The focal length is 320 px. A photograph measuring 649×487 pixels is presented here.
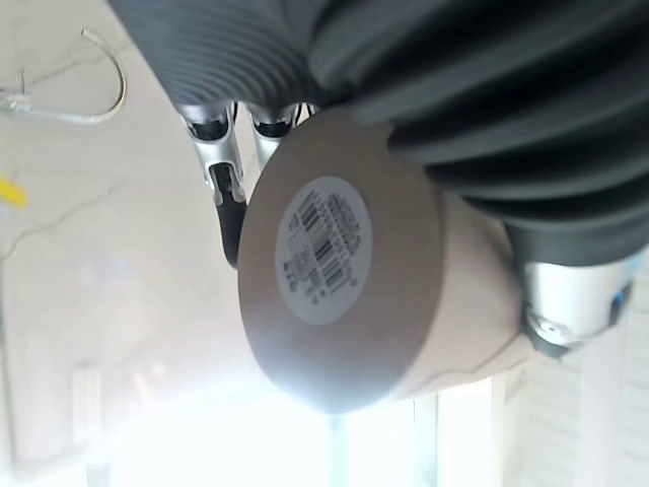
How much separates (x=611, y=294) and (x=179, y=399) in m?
1.212

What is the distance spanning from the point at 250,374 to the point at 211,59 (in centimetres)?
125.5

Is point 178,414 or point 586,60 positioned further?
point 178,414

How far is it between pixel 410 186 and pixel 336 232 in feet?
0.072

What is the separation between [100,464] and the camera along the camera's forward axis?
3.000 ft

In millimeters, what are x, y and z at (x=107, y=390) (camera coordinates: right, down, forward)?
(-649, 381, 922)

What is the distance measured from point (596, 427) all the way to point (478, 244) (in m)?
2.284

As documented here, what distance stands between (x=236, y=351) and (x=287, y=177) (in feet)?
3.836

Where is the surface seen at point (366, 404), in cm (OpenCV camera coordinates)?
(0.8, 3.2, 7.0)

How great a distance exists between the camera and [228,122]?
11.6cm

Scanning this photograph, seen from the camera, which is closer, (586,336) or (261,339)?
(586,336)

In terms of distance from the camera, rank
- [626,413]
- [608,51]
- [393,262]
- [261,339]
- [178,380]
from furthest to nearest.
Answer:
[626,413], [178,380], [261,339], [393,262], [608,51]

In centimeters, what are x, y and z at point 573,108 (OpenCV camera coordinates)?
(3.4, -2.1, 4.3)

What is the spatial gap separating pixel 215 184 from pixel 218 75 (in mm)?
67

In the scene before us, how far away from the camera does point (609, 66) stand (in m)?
0.041

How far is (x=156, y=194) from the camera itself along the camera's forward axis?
0.981 metres

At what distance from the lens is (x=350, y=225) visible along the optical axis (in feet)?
0.254

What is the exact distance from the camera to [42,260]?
822mm

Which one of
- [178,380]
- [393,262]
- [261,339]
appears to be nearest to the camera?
[393,262]

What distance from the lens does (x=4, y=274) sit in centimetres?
77.7

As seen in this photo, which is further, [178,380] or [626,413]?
[626,413]

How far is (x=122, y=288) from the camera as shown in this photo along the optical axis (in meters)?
0.936

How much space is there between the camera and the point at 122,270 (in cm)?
93.4
